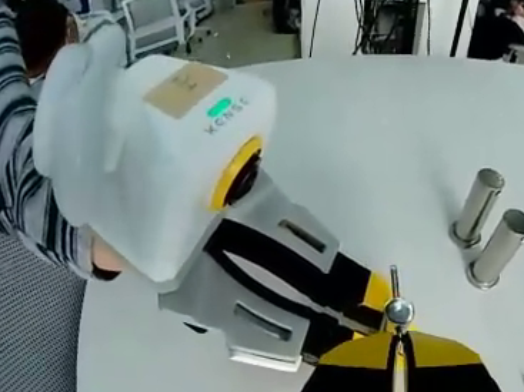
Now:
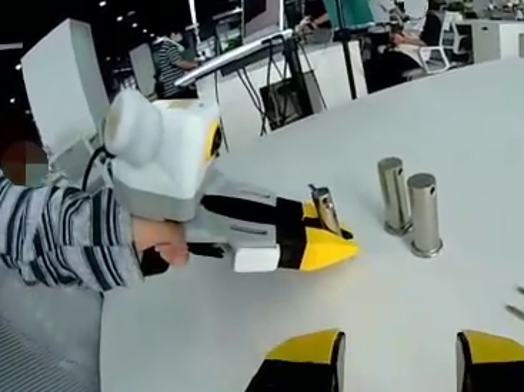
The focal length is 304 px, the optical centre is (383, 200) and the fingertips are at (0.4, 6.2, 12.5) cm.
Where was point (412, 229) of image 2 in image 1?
[477, 249]
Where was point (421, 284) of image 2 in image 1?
[461, 314]
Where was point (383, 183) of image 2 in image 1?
[475, 191]
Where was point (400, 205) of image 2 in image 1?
[478, 220]
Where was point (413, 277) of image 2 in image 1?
[460, 300]
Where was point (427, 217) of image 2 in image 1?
[502, 255]
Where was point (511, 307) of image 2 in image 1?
out of view
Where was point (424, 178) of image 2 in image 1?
[523, 222]
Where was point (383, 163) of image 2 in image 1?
[485, 174]
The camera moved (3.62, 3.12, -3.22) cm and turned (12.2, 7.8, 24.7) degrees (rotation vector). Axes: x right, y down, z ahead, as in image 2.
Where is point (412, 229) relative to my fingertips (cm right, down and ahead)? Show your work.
Match in image 1: (477, 249)
Lens distortion: too large to triangulate
Depth by eye ≈ 26.0 cm
Right of the camera = (x - centre x) * depth / focal length = (412 - 383) * 26.0 / 304 = 2.5 cm
Down from the camera = (y - centre y) * depth / focal length = (229 - 200) * 26.0 / 304 = 2.5 cm
From the fingertips = (right, down, depth) - fingertips = (2.5, 2.5, 26.0) - (0.4, 6.2, 12.5) = (2.1, -3.7, 13.5) cm
Would closing now pinch that exact spot? no
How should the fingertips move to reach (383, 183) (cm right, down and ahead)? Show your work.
Match in image 1: (475, 191)
Lens distortion: small
Without the rotation = (475, 191) rotated by (-12.2, -7.8, -24.7) degrees = (435, 225)
Disparity in x = 435 - 383 = 52 px
Pixels from centre = 435 - 383 = 52 px
Depth = (focal length * move right - pixels from centre * move ahead) / disparity = (304 * 3.62 - 52 * (-3.22)) / 52 = (1100.48 - (-167.44)) / 52 = 1267.92 / 52 = 24.4 cm
Right of the camera = (x - centre x) * depth / focal length = (383 - 383) * 24.4 / 304 = 0.0 cm
Down from the camera = (y - centre y) * depth / focal length = (183 - 200) * 24.4 / 304 = -1.4 cm
From the fingertips = (right, down, depth) - fingertips = (0.0, -1.4, 24.4) - (0.4, 6.2, 12.5) = (-0.4, -7.6, 11.9) cm
Would closing now pinch that exact spot? no
